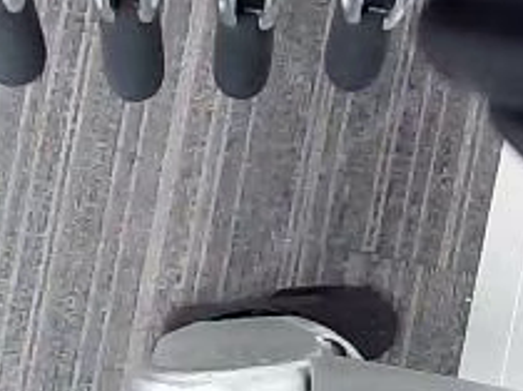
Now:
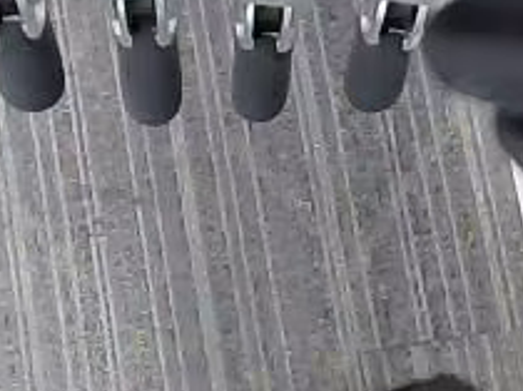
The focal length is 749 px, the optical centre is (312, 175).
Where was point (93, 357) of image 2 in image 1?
[45, 151]
